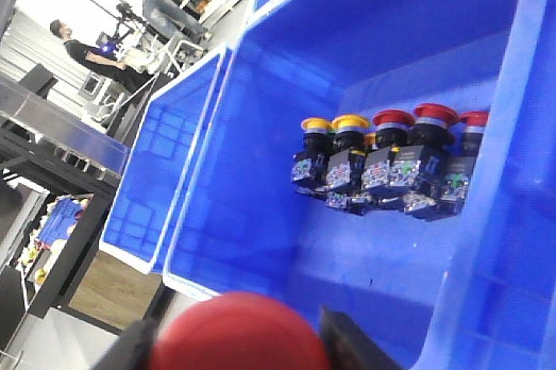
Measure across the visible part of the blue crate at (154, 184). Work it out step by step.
Real span ≈ 32.2 cm
Edge pixels: (128, 263), (191, 69)
Apparent span = √((191 - 128)² + (263 - 69)²) = 204 px
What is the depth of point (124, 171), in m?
1.064
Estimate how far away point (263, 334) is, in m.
0.098
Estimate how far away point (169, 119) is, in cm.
108.3
